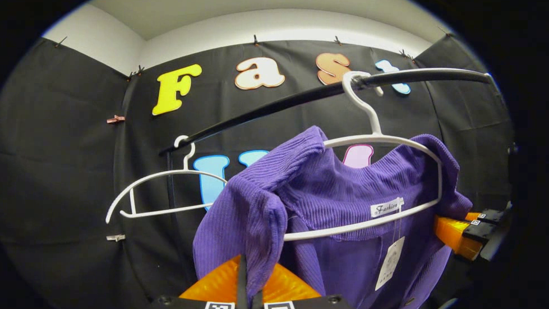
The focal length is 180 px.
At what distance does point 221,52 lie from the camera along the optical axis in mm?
860

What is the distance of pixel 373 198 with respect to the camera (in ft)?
0.612

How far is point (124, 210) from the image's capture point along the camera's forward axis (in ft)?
2.096

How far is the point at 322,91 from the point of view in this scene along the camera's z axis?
0.211 meters

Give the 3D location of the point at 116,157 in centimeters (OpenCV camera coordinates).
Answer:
(-84.3, -0.6, 69.1)

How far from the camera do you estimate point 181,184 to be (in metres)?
0.711

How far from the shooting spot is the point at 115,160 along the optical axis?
0.685 meters

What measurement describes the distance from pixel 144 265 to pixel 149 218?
0.333m

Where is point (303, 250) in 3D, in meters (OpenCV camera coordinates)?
(0.030, 0.097, 0.139)

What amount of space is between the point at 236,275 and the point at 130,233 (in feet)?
3.145

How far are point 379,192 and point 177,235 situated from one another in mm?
527

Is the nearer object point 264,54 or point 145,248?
point 145,248

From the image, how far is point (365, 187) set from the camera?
19.3 centimetres

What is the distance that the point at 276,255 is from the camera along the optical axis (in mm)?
95

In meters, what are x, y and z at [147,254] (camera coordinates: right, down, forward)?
(-0.645, 0.582, 0.617)

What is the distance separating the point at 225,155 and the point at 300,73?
22.83 inches

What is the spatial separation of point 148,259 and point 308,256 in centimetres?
97.9

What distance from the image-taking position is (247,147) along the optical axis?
735 millimetres

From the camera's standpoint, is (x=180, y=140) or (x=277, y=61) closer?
(x=180, y=140)

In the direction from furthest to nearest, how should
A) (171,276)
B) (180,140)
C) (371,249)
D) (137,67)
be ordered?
1. (137,67)
2. (171,276)
3. (180,140)
4. (371,249)

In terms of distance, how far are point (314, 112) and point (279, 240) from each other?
729 millimetres

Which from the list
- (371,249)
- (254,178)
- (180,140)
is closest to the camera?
(254,178)

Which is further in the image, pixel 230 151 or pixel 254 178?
pixel 230 151
